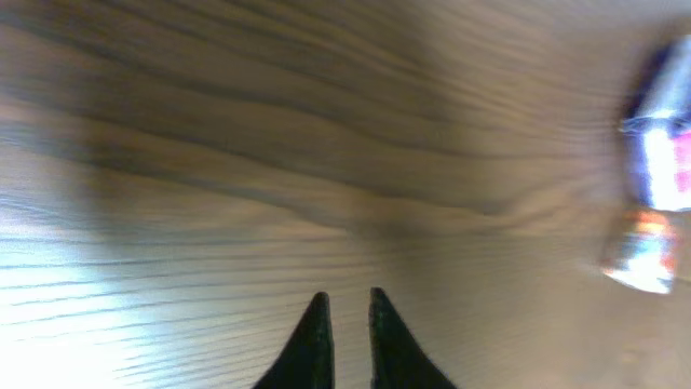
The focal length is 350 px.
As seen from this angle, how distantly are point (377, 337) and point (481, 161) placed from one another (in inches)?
7.14

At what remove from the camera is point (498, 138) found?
0.232m

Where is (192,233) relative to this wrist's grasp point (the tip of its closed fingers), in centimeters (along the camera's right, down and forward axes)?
(-5.5, -2.0, 3.4)

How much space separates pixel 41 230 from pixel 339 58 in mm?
124

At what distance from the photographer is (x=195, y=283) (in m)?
0.132

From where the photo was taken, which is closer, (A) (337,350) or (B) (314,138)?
(B) (314,138)

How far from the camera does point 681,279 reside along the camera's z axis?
60.4 centimetres

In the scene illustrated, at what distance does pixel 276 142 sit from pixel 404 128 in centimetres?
7.2

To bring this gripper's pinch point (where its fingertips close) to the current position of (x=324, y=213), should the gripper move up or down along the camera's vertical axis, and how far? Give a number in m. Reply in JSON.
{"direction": "up", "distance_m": 0.025}

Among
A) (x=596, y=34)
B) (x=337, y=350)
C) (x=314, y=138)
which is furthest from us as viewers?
(x=596, y=34)

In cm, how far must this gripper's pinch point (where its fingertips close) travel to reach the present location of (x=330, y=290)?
7.6

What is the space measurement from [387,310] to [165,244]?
0.086 m

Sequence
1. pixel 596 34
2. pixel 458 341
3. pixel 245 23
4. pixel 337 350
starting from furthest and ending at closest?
pixel 596 34 → pixel 458 341 → pixel 337 350 → pixel 245 23

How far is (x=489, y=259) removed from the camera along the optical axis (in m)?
0.246

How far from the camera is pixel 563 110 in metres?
0.278

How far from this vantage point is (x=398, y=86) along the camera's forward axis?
17.7 cm

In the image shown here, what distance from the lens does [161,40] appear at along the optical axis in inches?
4.52

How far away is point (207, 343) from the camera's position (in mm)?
138

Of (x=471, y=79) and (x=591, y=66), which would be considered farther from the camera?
(x=591, y=66)

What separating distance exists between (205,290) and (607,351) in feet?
1.649

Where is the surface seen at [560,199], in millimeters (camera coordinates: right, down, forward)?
(187, 5, 297)

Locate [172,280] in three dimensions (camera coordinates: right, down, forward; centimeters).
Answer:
(-6.2, 3.2, 12.7)

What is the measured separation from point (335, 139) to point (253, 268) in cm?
6.6

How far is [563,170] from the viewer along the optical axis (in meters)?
0.292

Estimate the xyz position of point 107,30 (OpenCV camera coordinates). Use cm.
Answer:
(-7.2, -5.0, 10.6)

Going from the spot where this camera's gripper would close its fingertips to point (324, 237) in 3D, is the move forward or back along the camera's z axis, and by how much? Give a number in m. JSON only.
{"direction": "forward", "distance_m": 0.068}
